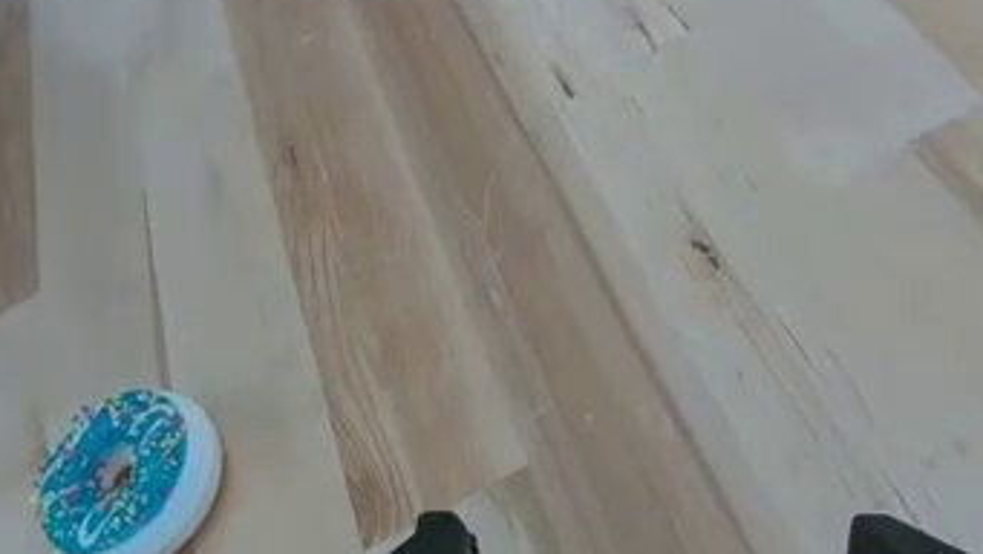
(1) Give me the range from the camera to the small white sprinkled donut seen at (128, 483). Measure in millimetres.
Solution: about 228 millimetres
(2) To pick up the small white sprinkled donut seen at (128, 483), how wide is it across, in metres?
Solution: about 0.047 metres
